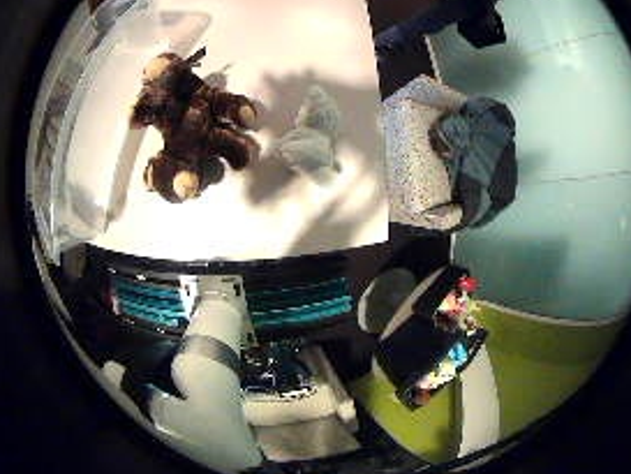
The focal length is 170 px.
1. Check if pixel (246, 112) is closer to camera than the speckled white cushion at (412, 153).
Yep.
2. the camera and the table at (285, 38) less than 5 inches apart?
Nope.
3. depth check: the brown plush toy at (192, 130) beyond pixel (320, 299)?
Nope.
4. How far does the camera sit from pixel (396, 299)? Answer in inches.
About 57.5 inches.
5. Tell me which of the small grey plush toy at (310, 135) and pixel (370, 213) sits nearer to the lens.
The small grey plush toy at (310, 135).
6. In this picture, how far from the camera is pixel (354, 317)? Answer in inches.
About 55.3 inches.
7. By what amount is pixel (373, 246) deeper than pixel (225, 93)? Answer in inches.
About 44.5 inches.
